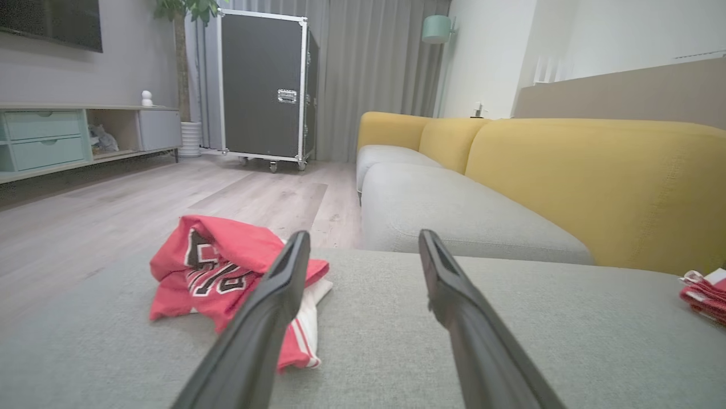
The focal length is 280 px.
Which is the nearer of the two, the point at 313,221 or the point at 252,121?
the point at 313,221

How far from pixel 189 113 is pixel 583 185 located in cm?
332.3

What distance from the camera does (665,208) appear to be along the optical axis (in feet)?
2.021

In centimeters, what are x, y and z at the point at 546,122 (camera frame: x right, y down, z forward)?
(73.6, -32.9, 112.0)

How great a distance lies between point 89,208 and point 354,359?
184.6 centimetres

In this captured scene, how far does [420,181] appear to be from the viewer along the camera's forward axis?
1.147 metres

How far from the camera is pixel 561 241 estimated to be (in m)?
0.703

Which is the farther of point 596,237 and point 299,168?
point 299,168

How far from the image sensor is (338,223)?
160.1cm

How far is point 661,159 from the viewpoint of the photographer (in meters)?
0.626

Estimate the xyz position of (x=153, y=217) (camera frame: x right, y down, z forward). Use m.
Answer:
(-1.060, 0.068, 1.391)

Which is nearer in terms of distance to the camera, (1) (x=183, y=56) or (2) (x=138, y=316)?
(2) (x=138, y=316)

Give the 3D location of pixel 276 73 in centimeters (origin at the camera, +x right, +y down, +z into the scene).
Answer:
(-72.1, -110.0, 238.0)

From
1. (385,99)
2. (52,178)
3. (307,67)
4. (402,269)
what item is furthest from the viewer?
(385,99)

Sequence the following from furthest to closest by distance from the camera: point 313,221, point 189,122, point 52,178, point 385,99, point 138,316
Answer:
point 385,99
point 189,122
point 52,178
point 313,221
point 138,316

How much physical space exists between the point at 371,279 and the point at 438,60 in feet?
12.271

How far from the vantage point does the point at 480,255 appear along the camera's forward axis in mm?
666

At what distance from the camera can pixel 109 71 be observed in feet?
7.066

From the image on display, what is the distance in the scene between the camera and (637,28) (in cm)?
125.2

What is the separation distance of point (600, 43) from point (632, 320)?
1795 millimetres

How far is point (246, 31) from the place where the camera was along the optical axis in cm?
227.8

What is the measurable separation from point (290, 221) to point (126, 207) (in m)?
0.889

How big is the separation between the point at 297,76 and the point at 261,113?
0.445 meters
